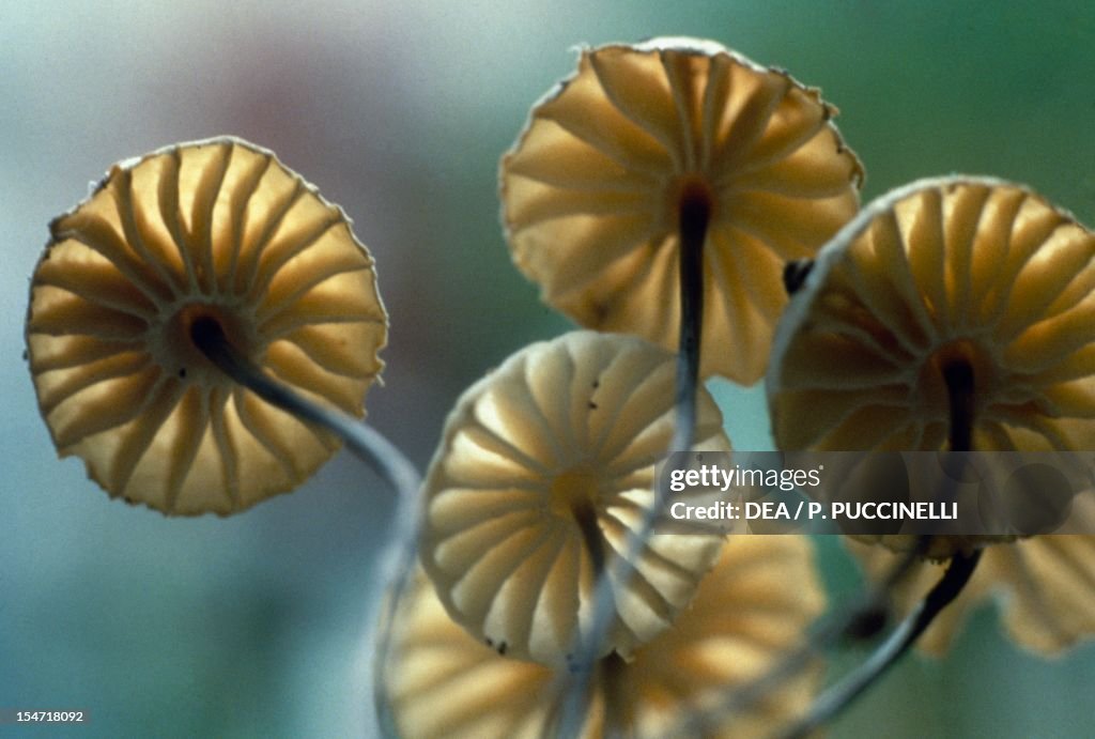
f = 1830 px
**Question:** Report the depth value at the pinwheel mushroom at pixel (184, 292). Give it in cm. Round it. Digits only.
**Answer:** 6

